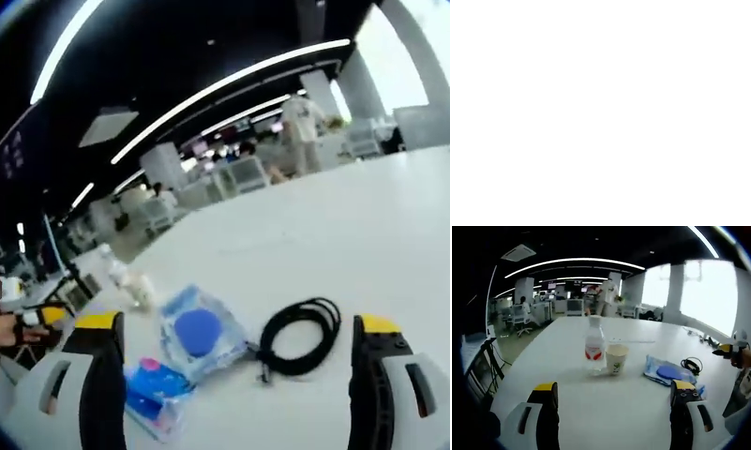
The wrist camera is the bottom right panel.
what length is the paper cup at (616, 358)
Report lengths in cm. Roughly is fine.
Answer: approximately 10 cm
